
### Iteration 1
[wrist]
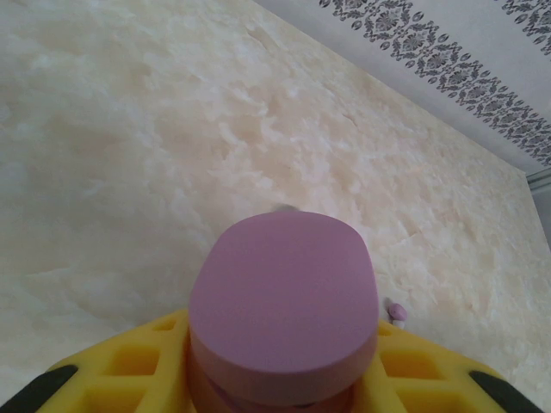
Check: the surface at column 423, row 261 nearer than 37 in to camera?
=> Yes

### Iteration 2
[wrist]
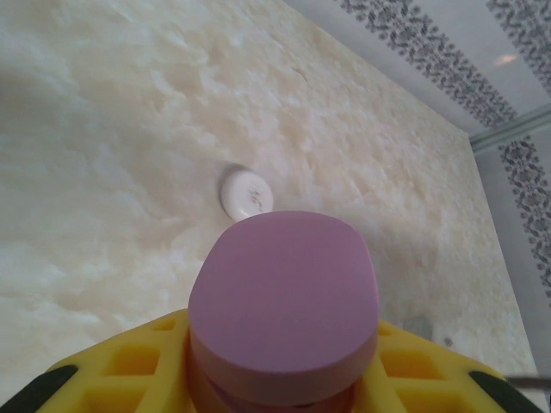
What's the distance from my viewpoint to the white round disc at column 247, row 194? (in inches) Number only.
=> 11.2
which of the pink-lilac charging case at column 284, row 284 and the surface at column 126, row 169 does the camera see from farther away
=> surface at column 126, row 169
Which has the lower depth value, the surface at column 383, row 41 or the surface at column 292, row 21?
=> surface at column 292, row 21
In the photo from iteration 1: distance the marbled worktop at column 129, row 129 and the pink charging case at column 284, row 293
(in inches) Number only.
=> 9.9

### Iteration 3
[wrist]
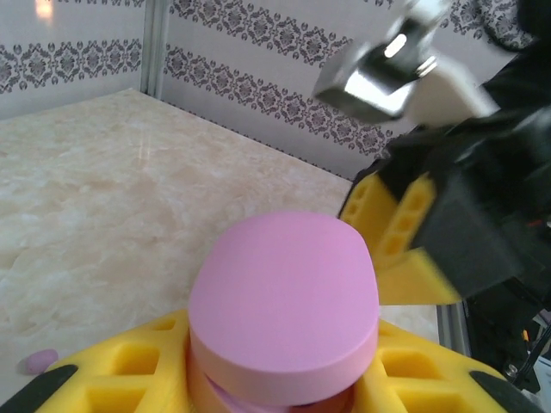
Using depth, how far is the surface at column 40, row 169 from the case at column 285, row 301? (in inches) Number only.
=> 19.9
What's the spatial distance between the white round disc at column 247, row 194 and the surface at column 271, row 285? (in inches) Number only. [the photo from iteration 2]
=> 8.6

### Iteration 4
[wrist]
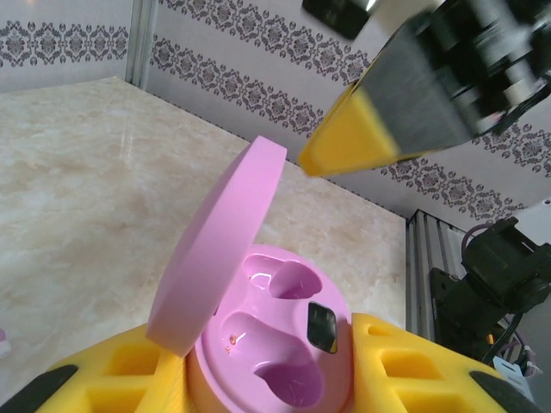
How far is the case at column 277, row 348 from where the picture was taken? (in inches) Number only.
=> 3.1
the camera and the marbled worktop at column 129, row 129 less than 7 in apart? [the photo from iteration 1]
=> No
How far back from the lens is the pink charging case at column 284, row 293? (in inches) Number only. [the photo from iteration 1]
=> 2.7
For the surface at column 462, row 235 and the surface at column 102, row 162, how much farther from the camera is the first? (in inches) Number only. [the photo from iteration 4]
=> 8.6
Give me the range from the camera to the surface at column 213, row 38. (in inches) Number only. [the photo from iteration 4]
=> 28.7
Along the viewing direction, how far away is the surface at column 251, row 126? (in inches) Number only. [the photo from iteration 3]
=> 31.3
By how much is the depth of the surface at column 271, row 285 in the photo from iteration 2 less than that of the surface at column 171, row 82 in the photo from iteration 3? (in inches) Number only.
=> 29.4
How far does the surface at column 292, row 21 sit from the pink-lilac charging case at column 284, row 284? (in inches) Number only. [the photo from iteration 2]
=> 18.6
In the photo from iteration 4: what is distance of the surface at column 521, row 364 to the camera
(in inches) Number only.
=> 17.3
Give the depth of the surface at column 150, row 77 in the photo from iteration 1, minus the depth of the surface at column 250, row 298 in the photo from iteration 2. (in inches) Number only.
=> 9.3
